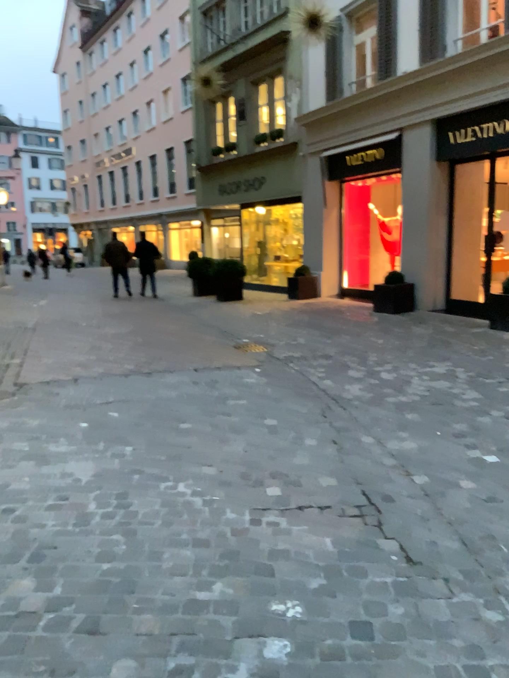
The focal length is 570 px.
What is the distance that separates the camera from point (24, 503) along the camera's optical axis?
2873mm

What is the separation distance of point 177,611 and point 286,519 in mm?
798

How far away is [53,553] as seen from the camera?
240 cm

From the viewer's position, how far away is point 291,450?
358 centimetres

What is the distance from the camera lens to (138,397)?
15.6 feet

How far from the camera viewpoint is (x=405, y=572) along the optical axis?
2266 mm

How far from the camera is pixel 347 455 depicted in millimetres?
3492

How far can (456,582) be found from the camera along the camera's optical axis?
220cm

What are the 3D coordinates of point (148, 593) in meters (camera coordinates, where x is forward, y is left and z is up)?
(2.12, 0.39, -0.98)

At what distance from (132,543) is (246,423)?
1707 millimetres

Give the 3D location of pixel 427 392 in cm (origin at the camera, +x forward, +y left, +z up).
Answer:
(482, -147, -51)

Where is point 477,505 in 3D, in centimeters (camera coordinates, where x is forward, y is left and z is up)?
(280, -111, -86)

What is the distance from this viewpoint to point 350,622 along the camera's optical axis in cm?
197

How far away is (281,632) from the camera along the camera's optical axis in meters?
1.91

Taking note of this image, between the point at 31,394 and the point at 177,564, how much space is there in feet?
10.2

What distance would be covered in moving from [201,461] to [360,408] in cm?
157

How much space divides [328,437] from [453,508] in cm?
115

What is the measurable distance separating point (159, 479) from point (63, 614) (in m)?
1.14
